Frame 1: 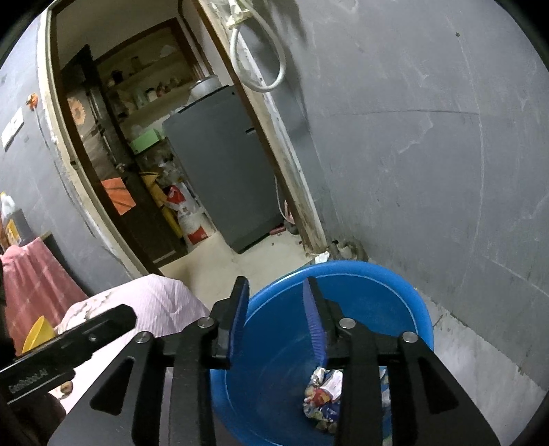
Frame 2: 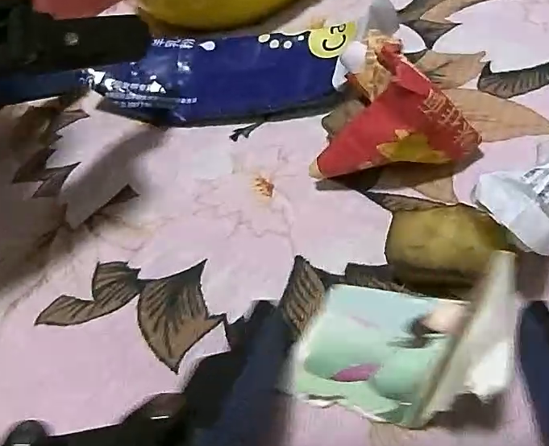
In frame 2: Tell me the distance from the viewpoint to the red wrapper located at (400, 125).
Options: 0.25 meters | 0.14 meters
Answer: 0.14 meters
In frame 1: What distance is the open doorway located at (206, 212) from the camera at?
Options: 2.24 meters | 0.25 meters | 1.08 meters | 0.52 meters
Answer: 1.08 meters
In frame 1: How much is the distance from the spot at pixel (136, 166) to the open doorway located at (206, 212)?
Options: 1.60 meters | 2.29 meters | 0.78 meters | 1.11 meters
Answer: 0.78 meters
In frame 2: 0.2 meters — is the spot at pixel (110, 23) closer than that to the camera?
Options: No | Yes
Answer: Yes
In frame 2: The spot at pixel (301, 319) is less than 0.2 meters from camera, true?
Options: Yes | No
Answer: Yes
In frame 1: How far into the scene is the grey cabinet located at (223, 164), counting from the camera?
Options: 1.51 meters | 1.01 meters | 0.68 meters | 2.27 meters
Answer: 1.01 meters
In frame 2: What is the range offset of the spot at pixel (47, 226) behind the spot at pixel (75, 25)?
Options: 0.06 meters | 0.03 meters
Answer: 0.03 meters
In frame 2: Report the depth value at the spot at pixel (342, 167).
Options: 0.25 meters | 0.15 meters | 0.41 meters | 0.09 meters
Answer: 0.15 meters
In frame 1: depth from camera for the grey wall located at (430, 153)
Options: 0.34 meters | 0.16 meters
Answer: 0.34 meters
